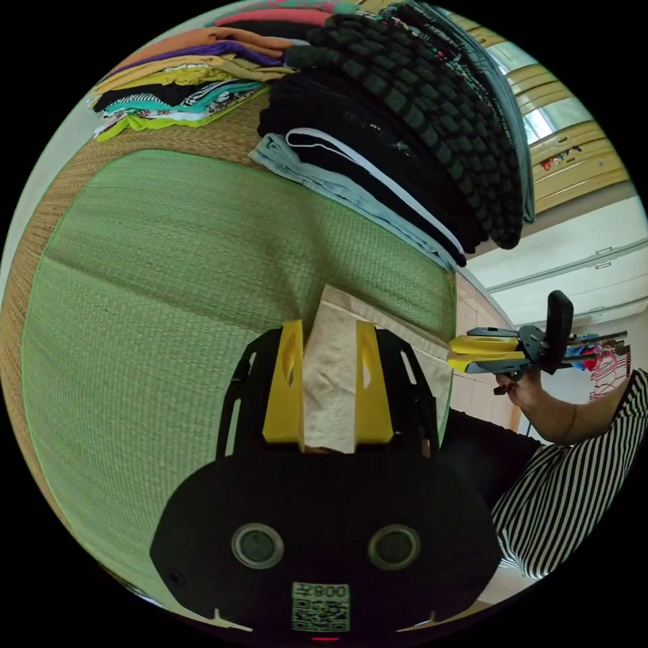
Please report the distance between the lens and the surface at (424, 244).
255 millimetres
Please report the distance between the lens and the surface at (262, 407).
71 millimetres
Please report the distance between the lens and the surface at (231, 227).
160 millimetres
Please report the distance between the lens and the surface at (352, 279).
207 millimetres
